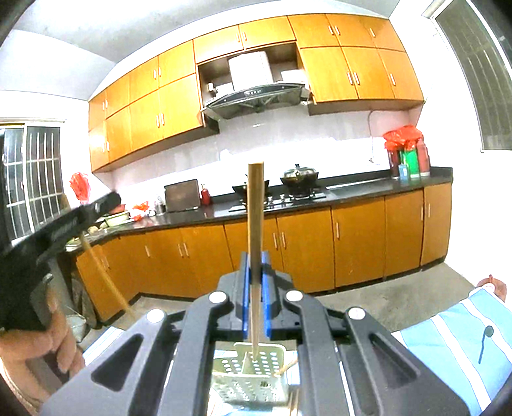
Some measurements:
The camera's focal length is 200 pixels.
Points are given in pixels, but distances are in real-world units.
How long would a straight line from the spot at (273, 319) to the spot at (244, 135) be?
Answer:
around 195 centimetres
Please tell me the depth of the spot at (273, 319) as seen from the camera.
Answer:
around 7 centimetres
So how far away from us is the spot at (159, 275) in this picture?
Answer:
around 165 centimetres
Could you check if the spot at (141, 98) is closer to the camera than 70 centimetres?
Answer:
no
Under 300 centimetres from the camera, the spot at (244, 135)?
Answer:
yes
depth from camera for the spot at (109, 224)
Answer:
around 192 centimetres
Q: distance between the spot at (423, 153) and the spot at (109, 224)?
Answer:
around 341 centimetres
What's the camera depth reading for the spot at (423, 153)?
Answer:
around 134 centimetres
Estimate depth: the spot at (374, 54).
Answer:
around 116 centimetres
